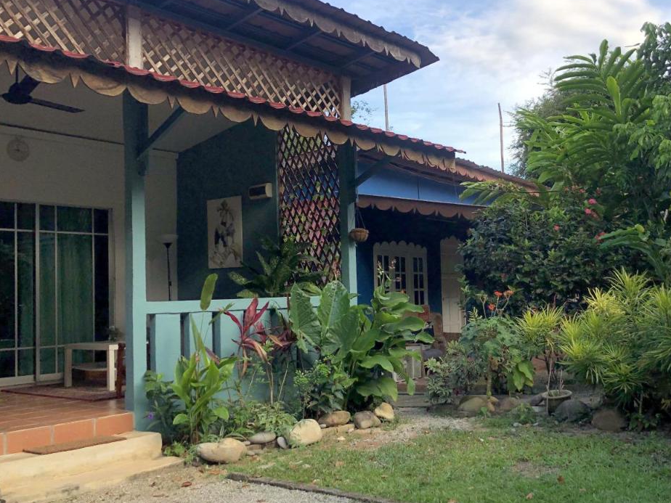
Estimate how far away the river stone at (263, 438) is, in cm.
612.1
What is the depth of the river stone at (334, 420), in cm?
686.3
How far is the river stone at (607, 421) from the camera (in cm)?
661.7
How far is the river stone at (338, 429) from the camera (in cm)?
681.6
